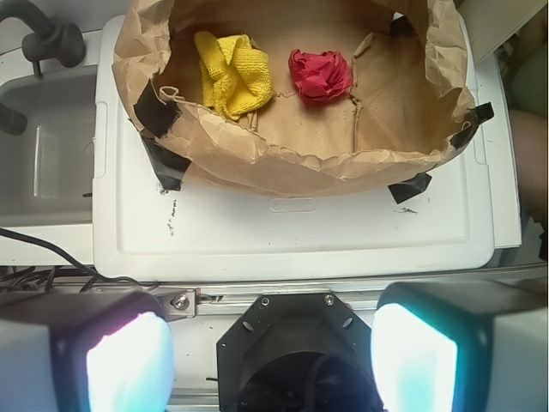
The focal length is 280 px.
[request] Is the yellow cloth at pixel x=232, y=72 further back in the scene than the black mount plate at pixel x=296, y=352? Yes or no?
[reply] yes
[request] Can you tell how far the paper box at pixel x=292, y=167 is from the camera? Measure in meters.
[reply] 0.158 meters.
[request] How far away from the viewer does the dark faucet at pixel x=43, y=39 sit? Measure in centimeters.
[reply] 27.0 centimeters from the camera.
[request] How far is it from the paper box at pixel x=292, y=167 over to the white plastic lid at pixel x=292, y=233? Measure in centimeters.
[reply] Just about 12.7 centimeters.
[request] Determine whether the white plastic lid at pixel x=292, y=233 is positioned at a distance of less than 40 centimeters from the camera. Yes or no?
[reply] yes
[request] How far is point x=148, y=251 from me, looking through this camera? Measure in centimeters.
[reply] The camera is 27.9 centimeters from point x=148, y=251.
